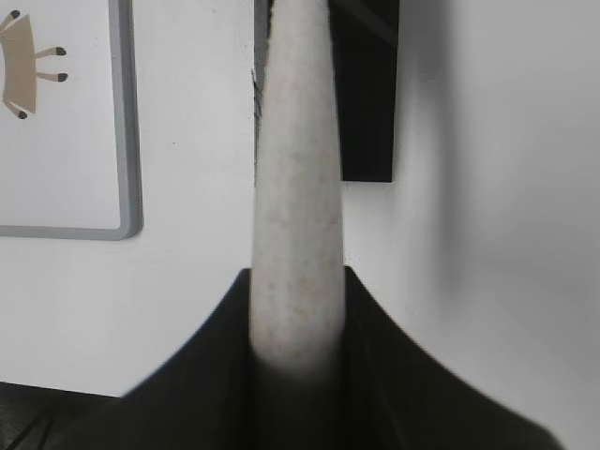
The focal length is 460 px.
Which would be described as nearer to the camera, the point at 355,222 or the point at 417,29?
the point at 417,29

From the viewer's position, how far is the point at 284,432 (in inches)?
3.28

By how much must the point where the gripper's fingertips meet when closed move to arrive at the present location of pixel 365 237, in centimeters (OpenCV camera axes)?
(4.0, -0.7, 15.8)

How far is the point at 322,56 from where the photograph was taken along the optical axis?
0.082 m

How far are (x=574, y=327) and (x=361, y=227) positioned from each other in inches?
5.27

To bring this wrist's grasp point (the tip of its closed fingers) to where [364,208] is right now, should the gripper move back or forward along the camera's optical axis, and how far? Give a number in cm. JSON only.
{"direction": "forward", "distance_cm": 15.6}

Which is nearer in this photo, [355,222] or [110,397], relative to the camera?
[355,222]

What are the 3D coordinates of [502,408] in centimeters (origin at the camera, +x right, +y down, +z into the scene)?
(2.7, 2.7, 6.3)

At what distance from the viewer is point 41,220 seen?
31.2 centimetres

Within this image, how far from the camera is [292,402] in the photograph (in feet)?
0.269

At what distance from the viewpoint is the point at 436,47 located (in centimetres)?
25.5

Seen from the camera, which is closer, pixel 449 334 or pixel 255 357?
pixel 255 357

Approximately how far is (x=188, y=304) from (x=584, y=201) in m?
0.246

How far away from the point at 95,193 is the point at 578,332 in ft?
1.005

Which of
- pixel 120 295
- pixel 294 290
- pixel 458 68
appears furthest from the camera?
pixel 120 295

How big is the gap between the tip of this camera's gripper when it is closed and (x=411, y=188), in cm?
16.7

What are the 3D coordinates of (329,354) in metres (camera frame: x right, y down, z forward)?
(0.005, 0.027, 0.084)

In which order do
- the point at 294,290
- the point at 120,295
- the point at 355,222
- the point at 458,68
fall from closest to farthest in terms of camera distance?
the point at 294,290
the point at 458,68
the point at 355,222
the point at 120,295

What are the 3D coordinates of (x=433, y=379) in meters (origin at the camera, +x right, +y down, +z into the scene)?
(0.020, 0.026, 0.071)

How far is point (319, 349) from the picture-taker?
82mm

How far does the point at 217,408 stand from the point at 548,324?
0.260 meters

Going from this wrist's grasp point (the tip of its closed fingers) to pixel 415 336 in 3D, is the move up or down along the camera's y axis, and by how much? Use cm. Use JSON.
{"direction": "down", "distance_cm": 5.4}

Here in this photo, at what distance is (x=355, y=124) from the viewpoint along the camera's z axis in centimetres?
26.5

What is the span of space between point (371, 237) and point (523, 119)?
10.6 cm

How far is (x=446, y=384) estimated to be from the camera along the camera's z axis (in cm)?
6.9

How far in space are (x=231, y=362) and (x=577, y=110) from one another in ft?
0.807

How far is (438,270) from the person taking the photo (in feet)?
0.902
